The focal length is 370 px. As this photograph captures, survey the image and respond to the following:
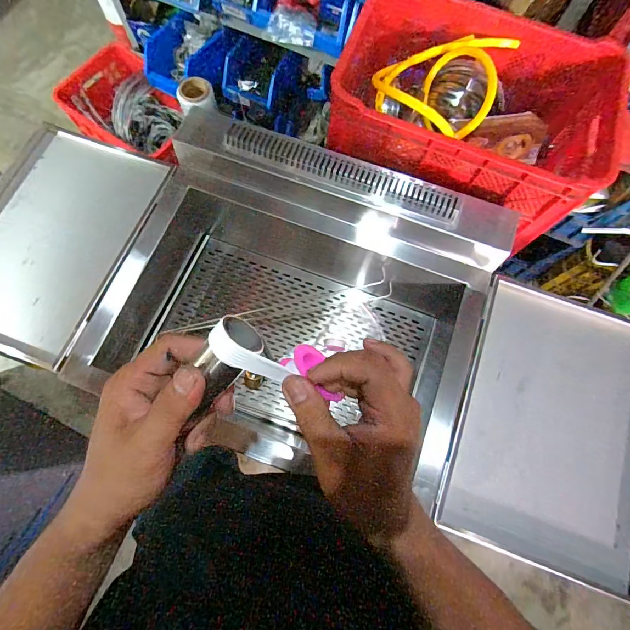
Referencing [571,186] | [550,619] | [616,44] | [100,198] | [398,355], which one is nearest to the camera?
[398,355]

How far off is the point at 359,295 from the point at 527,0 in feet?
2.710

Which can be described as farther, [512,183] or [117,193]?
[117,193]

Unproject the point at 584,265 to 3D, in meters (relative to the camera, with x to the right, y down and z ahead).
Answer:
(0.970, -0.177, 1.333)

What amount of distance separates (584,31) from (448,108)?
40.3 centimetres

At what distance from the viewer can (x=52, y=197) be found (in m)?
0.833

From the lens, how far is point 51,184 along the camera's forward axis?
0.825m

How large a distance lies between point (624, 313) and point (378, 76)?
110.2 centimetres

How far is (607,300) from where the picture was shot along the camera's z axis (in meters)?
1.240

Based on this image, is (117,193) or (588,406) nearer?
(588,406)

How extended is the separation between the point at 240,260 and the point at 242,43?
882 mm

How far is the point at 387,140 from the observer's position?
714 mm

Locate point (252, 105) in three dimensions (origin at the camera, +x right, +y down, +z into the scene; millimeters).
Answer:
(-236, -794, 1406)

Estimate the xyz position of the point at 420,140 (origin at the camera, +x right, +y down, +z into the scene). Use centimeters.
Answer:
(19.5, -32.3, 68.7)

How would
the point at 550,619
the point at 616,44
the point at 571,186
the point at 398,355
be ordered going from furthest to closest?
the point at 550,619
the point at 616,44
the point at 571,186
the point at 398,355

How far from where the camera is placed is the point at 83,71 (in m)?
1.468

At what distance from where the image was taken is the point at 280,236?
93.1 cm

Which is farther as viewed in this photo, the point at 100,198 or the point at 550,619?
the point at 550,619

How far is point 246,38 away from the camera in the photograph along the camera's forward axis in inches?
50.47

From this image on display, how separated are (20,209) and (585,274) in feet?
5.616

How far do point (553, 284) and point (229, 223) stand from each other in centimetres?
128.4

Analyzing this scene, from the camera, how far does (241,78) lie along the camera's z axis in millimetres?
1353

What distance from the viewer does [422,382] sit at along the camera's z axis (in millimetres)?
816
